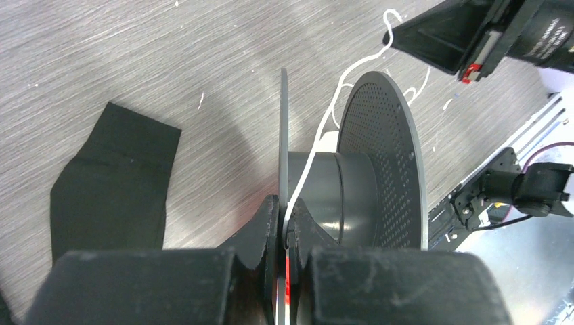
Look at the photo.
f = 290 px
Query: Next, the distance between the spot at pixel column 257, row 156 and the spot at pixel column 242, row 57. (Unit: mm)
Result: 139mm.
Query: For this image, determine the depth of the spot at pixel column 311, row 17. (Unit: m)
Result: 0.436m.
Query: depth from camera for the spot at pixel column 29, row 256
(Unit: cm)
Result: 32.7cm.
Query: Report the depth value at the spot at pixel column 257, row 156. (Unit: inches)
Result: 16.5in.
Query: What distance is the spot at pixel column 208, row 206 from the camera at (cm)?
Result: 39.9cm.
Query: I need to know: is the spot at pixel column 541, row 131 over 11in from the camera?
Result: Yes.
